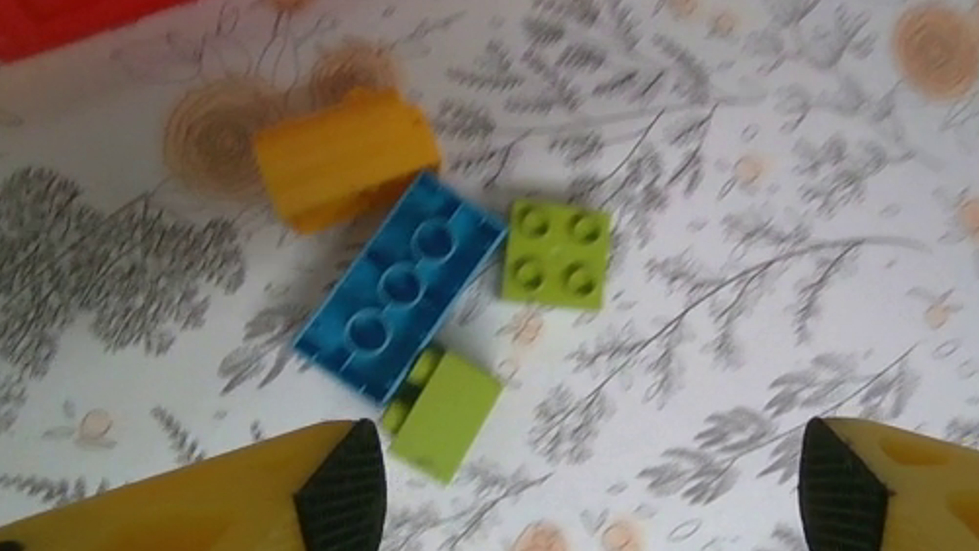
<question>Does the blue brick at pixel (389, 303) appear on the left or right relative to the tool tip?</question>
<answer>left</answer>
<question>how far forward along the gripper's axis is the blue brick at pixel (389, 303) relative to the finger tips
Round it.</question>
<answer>11 centimeters</answer>
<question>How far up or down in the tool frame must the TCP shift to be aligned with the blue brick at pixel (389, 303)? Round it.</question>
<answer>6 centimeters down</answer>
